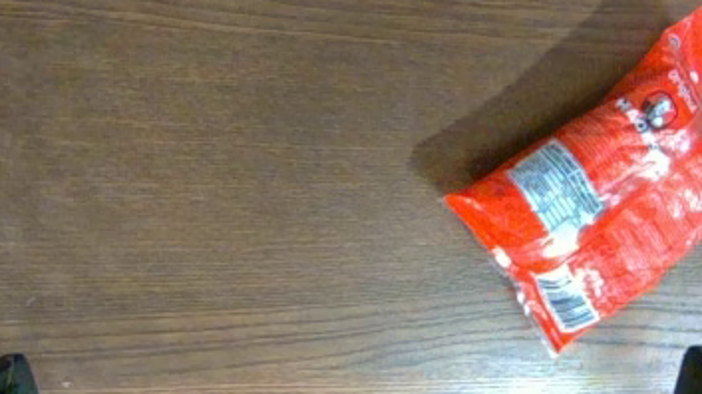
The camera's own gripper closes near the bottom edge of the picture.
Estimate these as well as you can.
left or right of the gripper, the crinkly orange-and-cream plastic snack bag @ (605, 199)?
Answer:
Right.
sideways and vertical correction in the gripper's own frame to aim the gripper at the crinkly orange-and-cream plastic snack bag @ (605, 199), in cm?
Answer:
Right 11.7 cm / down 8.3 cm.
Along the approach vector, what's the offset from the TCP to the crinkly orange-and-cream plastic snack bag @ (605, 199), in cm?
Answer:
20.1 cm.
